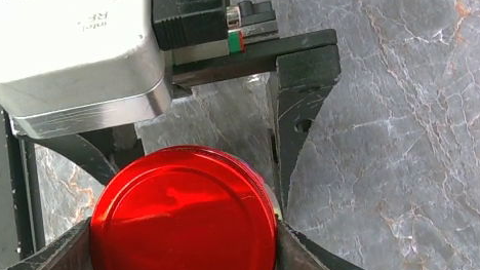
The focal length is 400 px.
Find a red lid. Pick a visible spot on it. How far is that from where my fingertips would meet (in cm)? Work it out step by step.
Where the fingertips would meet: pixel (183, 233), depth ≈ 14.9 cm
Red lid: pixel (183, 223), depth ≈ 13.0 cm
Ahead = object depth - fingertip depth = 13.0 - 14.9 = -1.9 cm
Right of the fingertips ≈ 0.0 cm
Down from the fingertips ≈ -0.6 cm
Straight-line distance = √(ahead² + right² + down²) = √((-1.9)² + 0.0² + (-0.6)²) = 2.0 cm
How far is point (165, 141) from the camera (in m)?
0.279
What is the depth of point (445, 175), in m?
0.247
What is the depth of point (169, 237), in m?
0.131
